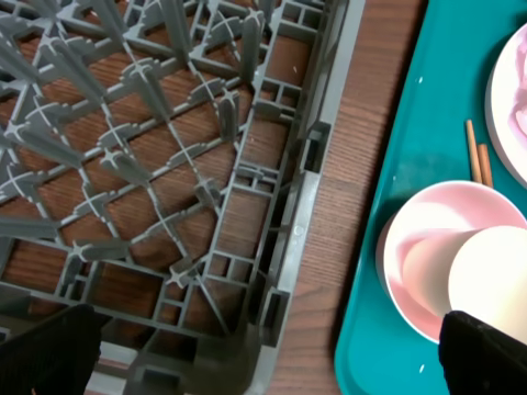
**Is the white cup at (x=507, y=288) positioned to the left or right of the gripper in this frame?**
Right

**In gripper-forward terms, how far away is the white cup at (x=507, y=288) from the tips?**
0.099 metres

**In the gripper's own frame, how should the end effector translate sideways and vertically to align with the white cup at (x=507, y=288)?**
Right: 0.144 metres; down: 0.071 metres

